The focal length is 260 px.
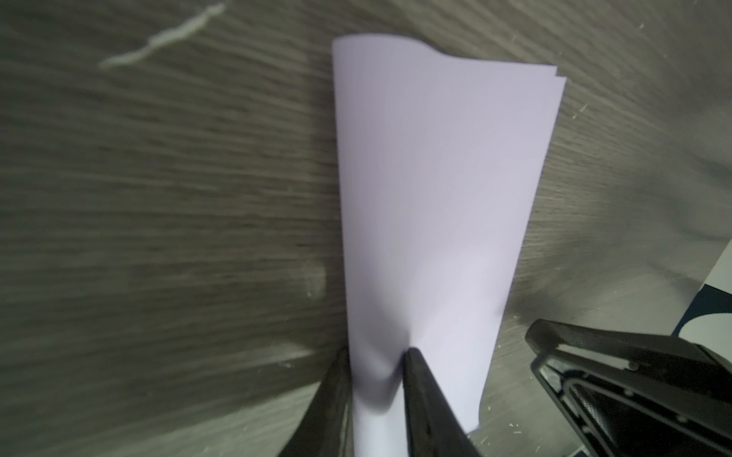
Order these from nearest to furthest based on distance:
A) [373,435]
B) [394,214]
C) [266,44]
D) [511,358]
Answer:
[266,44]
[394,214]
[373,435]
[511,358]

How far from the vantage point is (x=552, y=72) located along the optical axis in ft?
0.293

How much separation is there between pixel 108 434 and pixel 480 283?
0.124m

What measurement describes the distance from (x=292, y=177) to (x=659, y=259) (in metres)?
0.334

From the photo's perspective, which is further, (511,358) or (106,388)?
(511,358)

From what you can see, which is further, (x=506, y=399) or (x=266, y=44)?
(x=506, y=399)

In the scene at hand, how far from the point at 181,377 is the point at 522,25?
0.135 metres

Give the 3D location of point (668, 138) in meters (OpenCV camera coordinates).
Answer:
(0.175, -0.045, 0.151)

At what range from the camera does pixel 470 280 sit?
0.104 meters

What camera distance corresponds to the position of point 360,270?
0.251 ft

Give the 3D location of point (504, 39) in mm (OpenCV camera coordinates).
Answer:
(39, -50, 76)

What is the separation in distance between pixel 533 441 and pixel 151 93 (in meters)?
0.369

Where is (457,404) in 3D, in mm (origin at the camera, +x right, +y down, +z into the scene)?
(46, 96, 141)

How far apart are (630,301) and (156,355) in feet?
1.126

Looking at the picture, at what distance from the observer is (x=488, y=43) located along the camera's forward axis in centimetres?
7.4

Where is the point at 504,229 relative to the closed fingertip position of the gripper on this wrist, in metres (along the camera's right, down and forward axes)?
(0.054, -0.047, 0.010)

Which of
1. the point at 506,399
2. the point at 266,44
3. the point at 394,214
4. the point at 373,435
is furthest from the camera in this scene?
the point at 506,399

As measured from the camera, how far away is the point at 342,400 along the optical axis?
7.4 cm

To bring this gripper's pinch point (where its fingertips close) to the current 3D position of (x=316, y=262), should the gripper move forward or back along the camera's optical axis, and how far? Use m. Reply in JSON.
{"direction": "back", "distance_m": 0.019}

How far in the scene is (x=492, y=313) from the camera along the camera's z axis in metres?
0.127

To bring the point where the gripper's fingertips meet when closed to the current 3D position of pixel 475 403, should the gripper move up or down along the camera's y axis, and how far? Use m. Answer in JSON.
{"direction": "down", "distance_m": 0.055}

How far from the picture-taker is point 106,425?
6.4cm

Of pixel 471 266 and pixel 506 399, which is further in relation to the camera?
pixel 506 399

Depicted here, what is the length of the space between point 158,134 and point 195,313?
41 millimetres

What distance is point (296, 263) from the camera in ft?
0.236

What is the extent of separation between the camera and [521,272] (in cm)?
12.9

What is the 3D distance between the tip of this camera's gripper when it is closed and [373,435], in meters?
0.026
